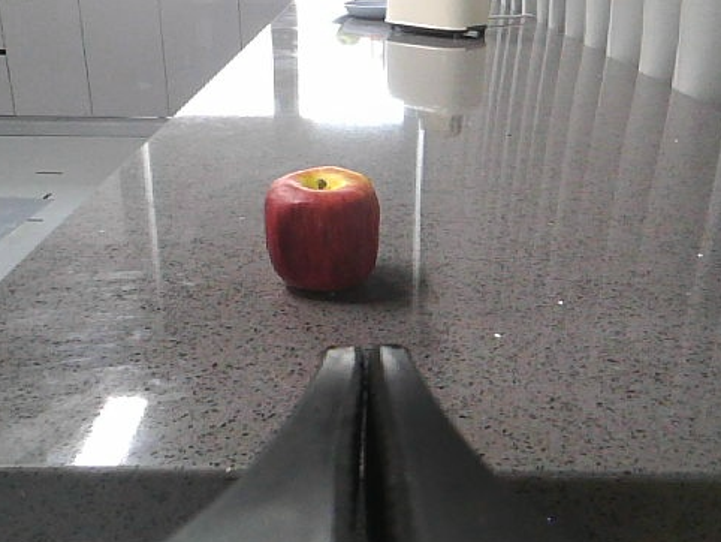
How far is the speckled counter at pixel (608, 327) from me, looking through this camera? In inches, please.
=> 15.6 in
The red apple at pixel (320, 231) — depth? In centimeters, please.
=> 41.1 cm
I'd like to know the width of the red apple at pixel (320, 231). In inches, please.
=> 2.6 in
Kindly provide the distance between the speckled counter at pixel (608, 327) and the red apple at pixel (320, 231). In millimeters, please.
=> 163 mm
